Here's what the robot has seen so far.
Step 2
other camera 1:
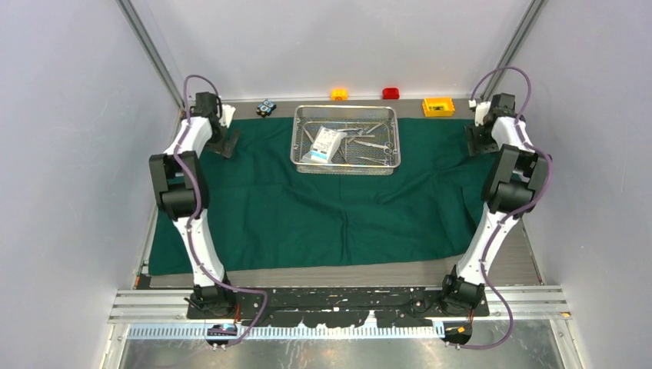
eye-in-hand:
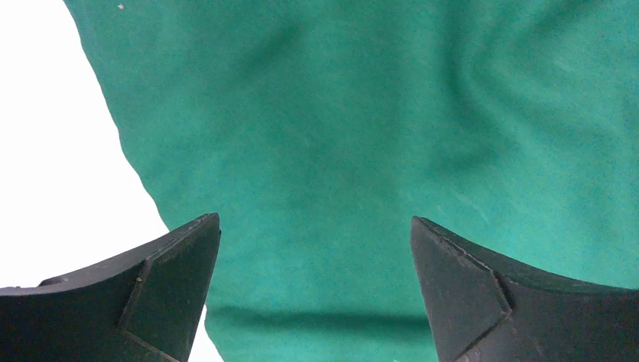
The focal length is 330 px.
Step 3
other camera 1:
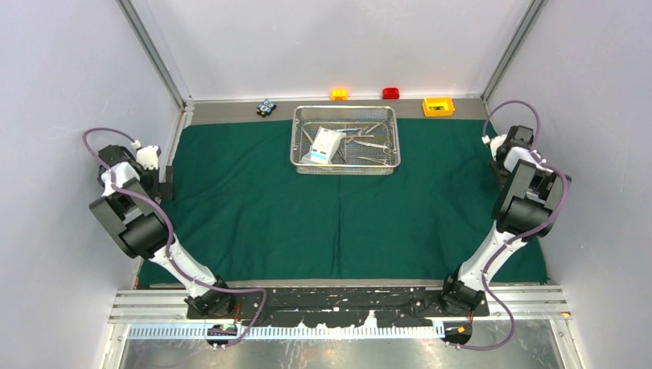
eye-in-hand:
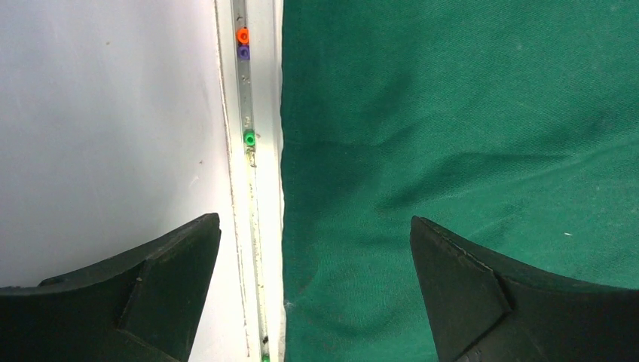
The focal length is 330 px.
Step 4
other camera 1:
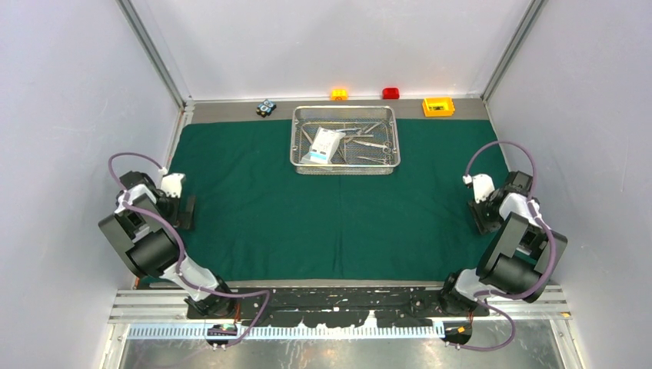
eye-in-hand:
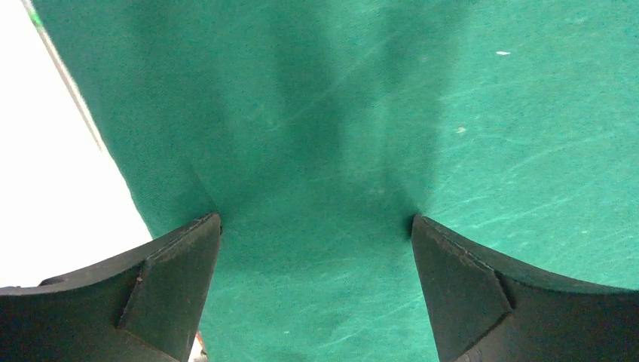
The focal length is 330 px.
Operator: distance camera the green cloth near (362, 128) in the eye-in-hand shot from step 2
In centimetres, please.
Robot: 17.1cm
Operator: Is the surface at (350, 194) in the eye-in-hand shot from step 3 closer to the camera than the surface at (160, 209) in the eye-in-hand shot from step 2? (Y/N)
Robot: Y
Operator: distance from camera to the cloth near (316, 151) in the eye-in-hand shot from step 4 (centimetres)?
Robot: 13.1cm
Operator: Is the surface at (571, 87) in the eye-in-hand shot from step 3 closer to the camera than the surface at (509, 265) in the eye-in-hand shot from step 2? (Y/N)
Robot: N
